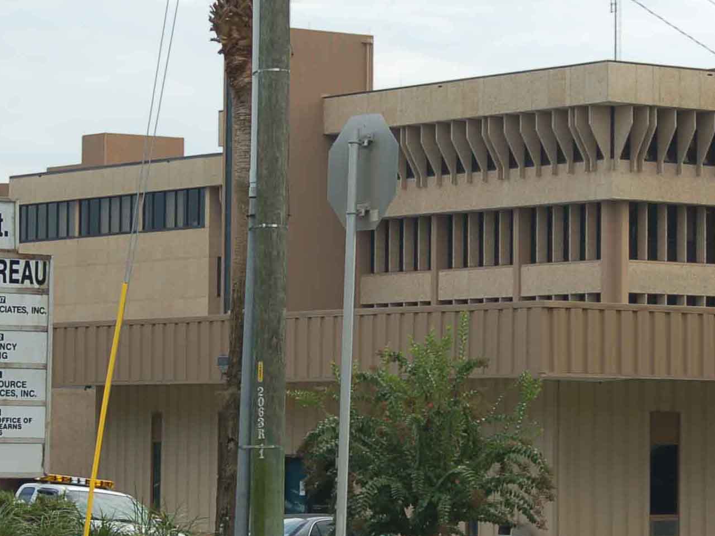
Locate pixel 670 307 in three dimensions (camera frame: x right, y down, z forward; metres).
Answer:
(6.18, 0.78, 40.10)

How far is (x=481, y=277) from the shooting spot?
6273cm

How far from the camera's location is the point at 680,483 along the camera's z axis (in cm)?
4301

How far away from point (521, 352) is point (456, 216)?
81.8 feet

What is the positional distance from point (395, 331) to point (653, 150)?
19.5 m

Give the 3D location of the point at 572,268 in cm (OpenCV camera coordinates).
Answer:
(630, 1, 5968)

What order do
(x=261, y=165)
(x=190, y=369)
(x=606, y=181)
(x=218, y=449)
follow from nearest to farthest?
(x=261, y=165)
(x=218, y=449)
(x=190, y=369)
(x=606, y=181)

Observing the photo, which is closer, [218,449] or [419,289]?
[218,449]

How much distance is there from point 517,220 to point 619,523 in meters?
20.4

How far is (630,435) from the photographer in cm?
4228

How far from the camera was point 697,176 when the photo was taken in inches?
2349

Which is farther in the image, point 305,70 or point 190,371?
point 305,70

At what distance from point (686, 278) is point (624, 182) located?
3.73m

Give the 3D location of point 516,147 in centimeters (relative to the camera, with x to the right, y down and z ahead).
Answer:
(477, -362, 6089)

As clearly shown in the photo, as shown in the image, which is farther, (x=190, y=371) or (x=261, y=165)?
(x=190, y=371)

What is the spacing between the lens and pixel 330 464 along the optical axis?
82.9ft

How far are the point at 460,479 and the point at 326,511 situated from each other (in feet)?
29.8

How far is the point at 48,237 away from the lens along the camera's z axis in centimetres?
7641

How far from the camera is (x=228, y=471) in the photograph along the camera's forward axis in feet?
89.0

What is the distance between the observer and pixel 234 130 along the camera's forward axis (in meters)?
27.4

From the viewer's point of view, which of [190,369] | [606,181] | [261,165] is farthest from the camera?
[606,181]

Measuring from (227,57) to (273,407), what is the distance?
1349 cm

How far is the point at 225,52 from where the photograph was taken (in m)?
27.5
